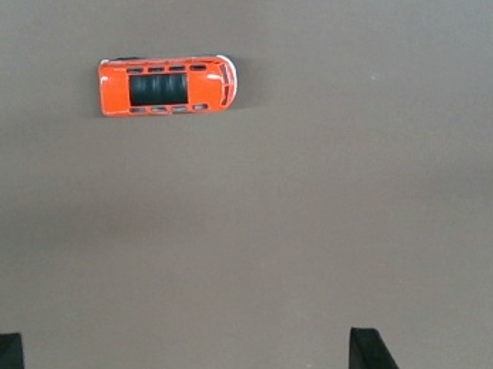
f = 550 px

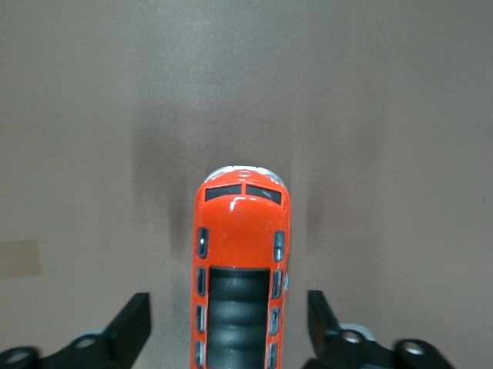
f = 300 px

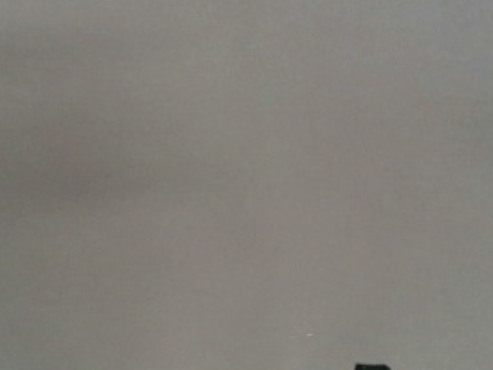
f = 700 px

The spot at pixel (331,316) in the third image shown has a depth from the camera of 60.2 centimetres.
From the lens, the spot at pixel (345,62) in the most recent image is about 52.0 centimetres away.
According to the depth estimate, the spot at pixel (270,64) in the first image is 52.0 centimetres from the camera.
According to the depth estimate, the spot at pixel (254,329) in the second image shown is 13.6 centimetres from the camera.
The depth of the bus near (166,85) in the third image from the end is 47.1 centimetres.
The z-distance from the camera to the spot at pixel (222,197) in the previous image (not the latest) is 13.9 centimetres.
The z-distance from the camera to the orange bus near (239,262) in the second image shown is 13.5 centimetres.
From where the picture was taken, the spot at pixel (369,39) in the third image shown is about 51.4 centimetres away.
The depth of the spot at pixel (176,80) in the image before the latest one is 17.4 centimetres.
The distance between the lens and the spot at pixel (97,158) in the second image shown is 17.8 centimetres.
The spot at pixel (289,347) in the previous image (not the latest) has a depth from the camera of 19.2 centimetres.
